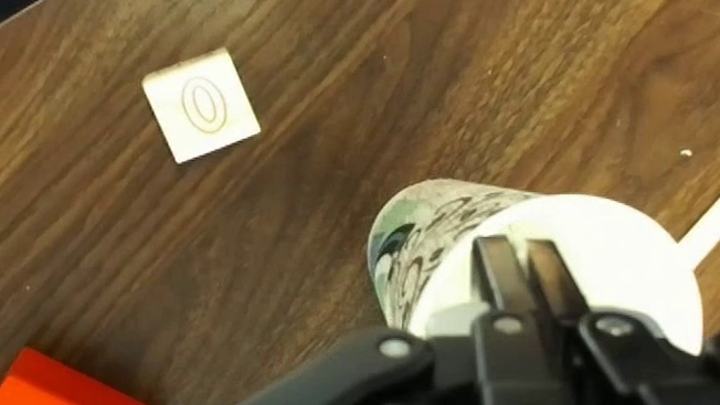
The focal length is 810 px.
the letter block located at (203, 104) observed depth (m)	0.275
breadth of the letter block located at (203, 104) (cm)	3.1
